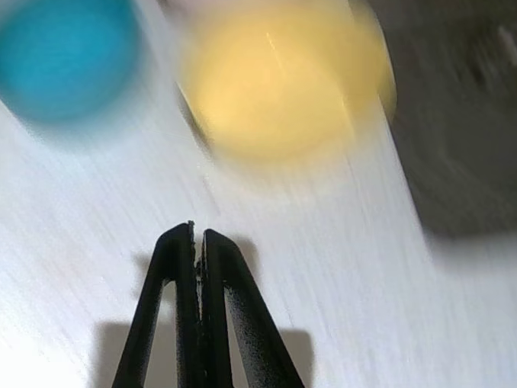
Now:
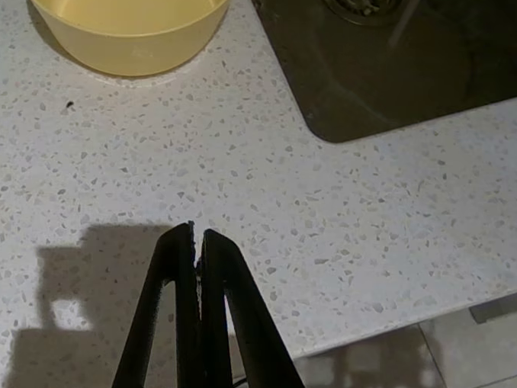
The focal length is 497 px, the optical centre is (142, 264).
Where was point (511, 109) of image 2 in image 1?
out of view
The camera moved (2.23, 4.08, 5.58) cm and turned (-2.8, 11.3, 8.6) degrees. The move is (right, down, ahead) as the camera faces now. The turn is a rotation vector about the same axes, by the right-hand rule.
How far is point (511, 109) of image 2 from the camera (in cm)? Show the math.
Same point in image 1: out of view, so can't triangulate
Depth by eye ≈ 27.8 cm
